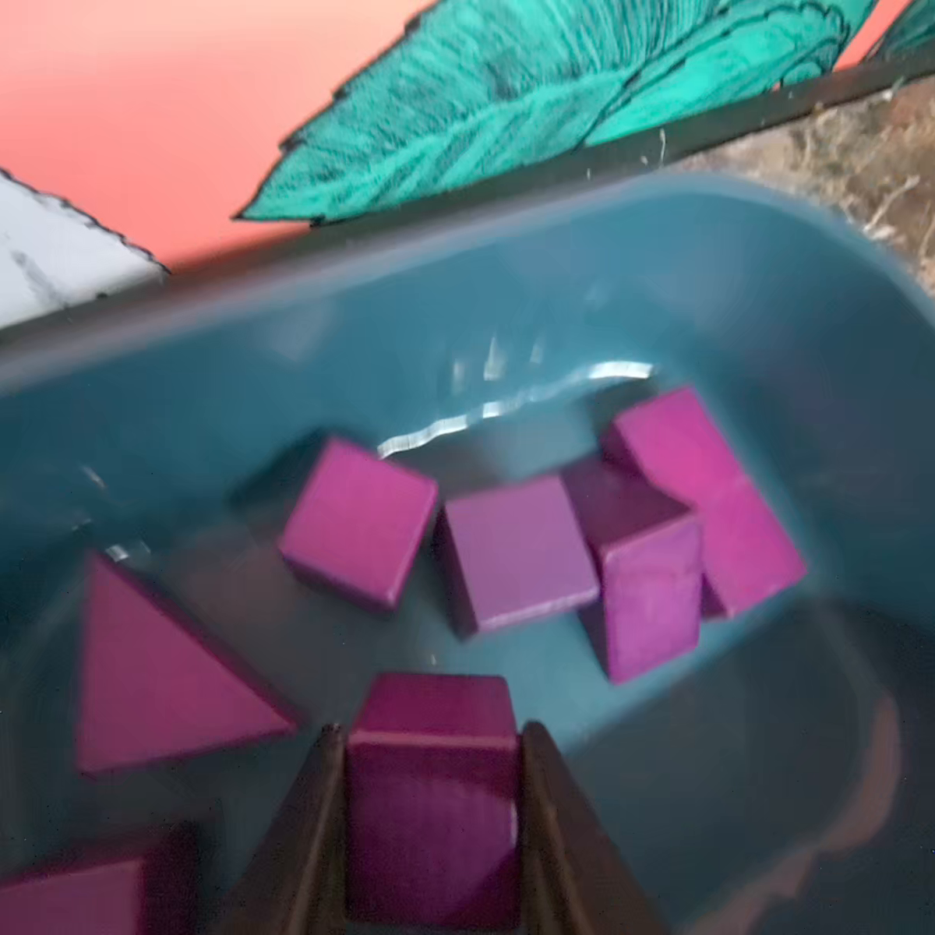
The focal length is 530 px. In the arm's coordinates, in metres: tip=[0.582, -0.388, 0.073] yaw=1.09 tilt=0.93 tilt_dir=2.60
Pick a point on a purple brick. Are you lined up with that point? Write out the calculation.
Purple brick: pixel (432, 808)
Where the gripper would land if lowered vertically: (433, 749)
Offset right in the image ≈ -0.001 m
Offset up in the image ≈ -0.006 m
Image right, in the arm's axes = (cos(yaw), sin(yaw)) = (cos(1.09), sin(1.09)) = (0.462, 0.887)
Image up, in the arm's axes = (-sin(yaw), cos(yaw)) = (-0.887, 0.462)
Move = offset right × image right + offset up × image up = -0.001 × (0.462, 0.887) + (-0.006) × (-0.887, 0.462) = (0.005, -0.004) m
Target = tip + move = (0.582, -0.388) + (0.005, -0.004) = (0.587, -0.392) m
Length of the move = √(0.005² + (-0.004)²) = 0.006 m
Lined up (within 0.02 m)? 0.006 < 0.02, so yes
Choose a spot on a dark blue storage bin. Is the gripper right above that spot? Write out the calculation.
Dark blue storage bin: pixel (506, 309)
Where the gripper would land if lowered vertically: (433, 749)
Offset right in the image ≈ 0.019 m
Offset up in the image ≈ 0.095 m
Image right, in the arm's axes = (cos(yaw), sin(yaw)) = (cos(1.09), sin(1.09)) = (0.462, 0.887)
Image up, in the arm's axes = (-sin(yaw), cos(yaw)) = (-0.887, 0.462)
Move = offset right × image right + offset up × image up = 0.019 × (0.462, 0.887) + 0.095 × (-0.887, 0.462) = (-0.075, 0.061) m
Target = tip + move = (0.582, -0.388) + (-0.075, 0.061) = (0.507, -0.327) m
Length of the move = √((-0.075)² + 0.061²) = 0.097 m
Lined up (within 0.02 m)? 0.097 ≥ 0.02, so no
